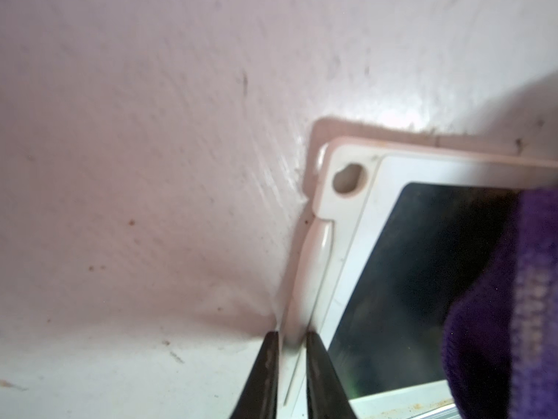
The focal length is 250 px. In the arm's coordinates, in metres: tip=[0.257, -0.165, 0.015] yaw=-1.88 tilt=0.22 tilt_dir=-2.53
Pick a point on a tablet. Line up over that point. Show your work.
Tablet: at (413, 276)
Going straight down, the gripper lands at: (288, 344)
Offset right in the image ≈ 0.046 m
Offset up in the image ≈ 0.025 m
Image right, in the arm's axes = (cos(yaw), sin(yaw)) = (cos(-1.88), sin(-1.88)) = (-0.304, -0.953)
Image up, in the arm's axes = (-sin(yaw), cos(yaw)) = (0.953, -0.304)
Move = offset right × image right + offset up × image up = 0.046 × (-0.304, -0.953) + 0.025 × (0.953, -0.304) = (0.010, -0.051) m
Goal = tip + move = (0.257, -0.165) + (0.010, -0.051) = (0.267, -0.216) m
Length of the move = √(0.010² + (-0.051)²) = 0.052 m
Lined up before the move (within 0.02 m)? 0.052 ≥ 0.02, so no
